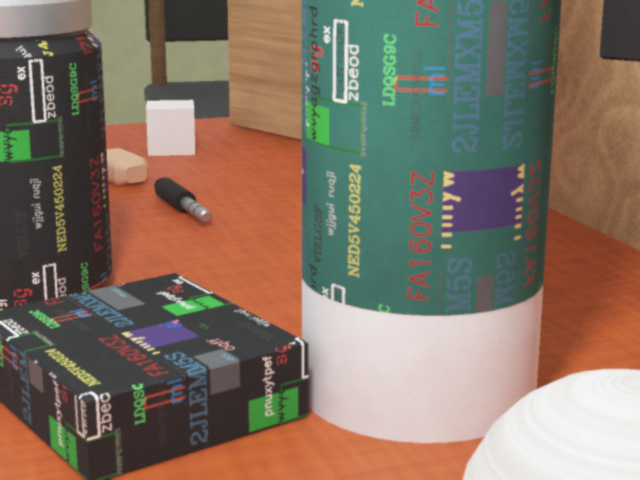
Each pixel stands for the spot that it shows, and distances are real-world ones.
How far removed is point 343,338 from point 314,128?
0.063 meters

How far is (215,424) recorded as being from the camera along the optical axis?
1.106 feet

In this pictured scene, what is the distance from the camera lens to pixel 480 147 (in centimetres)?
31.8

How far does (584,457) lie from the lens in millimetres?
207

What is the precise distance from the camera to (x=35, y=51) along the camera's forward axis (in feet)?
1.363

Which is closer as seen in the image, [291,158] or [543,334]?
[543,334]

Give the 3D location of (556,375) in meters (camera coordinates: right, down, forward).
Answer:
(0.080, 0.046, 0.391)

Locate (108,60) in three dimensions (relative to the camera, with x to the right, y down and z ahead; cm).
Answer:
(-71.5, -60.7, 391.7)

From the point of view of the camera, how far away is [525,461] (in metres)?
0.214

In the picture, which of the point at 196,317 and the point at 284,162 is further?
the point at 284,162

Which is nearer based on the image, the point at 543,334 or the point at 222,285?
the point at 543,334

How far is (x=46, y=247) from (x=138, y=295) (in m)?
0.064

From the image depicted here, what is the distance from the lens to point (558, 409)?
8.59 inches

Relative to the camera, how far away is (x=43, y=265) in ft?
1.429

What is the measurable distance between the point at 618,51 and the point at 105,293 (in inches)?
7.23

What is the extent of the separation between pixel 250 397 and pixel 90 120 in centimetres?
15.0

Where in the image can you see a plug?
(126, 168)

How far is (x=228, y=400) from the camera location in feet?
1.109
